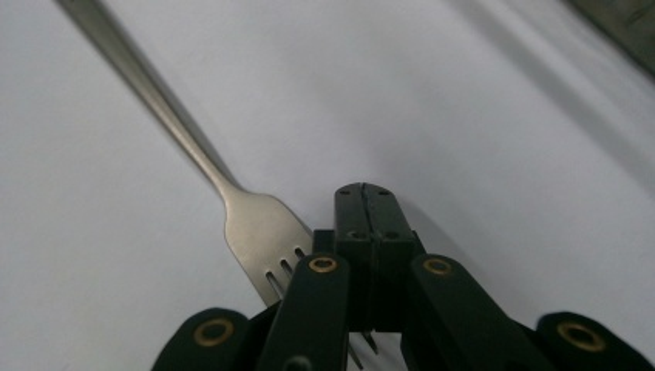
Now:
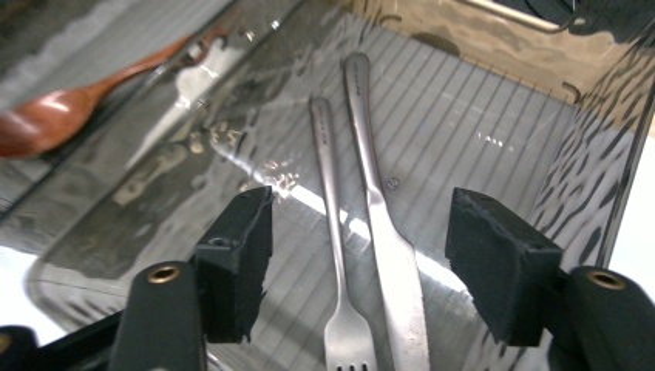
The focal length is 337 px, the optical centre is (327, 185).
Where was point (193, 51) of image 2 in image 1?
out of view
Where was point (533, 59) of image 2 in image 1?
out of view
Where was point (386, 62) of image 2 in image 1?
out of view
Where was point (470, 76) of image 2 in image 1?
out of view
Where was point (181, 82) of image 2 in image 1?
out of view
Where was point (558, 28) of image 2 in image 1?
out of view
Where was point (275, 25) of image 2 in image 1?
out of view
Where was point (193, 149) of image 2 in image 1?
out of view
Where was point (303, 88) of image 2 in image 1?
out of view
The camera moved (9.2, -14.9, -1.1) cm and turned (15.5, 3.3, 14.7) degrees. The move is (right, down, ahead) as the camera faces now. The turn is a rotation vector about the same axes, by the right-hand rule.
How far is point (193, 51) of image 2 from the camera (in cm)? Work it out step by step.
Match in image 1: out of view, so can't triangulate
Depth ≈ 14.9 cm
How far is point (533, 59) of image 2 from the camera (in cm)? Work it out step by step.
Match in image 1: out of view, so can't triangulate
Depth ≈ 21.8 cm
